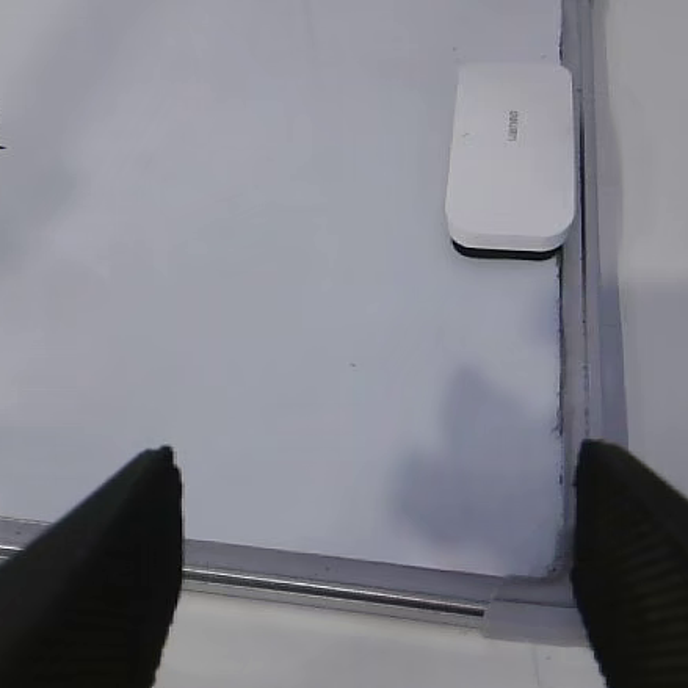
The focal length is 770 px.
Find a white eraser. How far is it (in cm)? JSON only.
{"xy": [511, 176], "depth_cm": 39.3}
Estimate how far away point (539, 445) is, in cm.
32.7
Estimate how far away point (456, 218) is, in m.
0.38
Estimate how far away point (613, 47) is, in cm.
49.5
